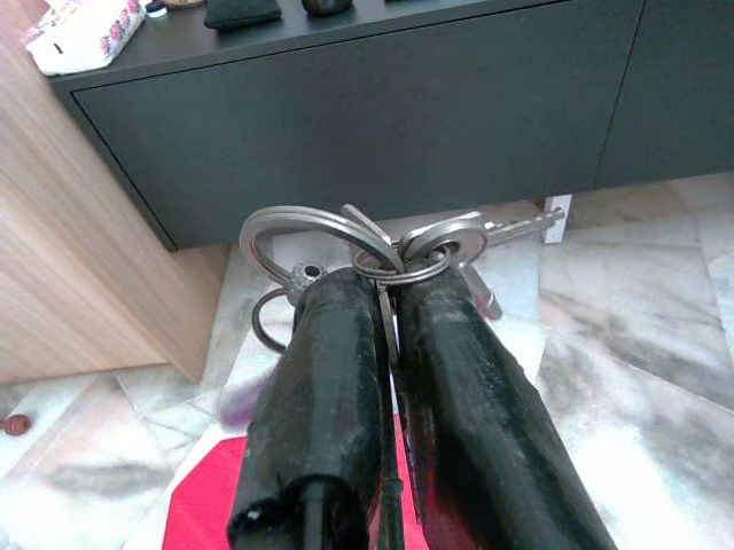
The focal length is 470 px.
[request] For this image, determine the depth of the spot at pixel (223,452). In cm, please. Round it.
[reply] around 37cm
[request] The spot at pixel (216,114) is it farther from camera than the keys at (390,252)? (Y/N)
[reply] Y
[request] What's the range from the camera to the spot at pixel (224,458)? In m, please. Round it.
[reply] around 0.37m
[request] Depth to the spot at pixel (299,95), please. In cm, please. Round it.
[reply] around 65cm
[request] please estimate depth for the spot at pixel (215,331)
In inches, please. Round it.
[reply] around 39in
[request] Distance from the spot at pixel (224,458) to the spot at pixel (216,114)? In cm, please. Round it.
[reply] around 49cm
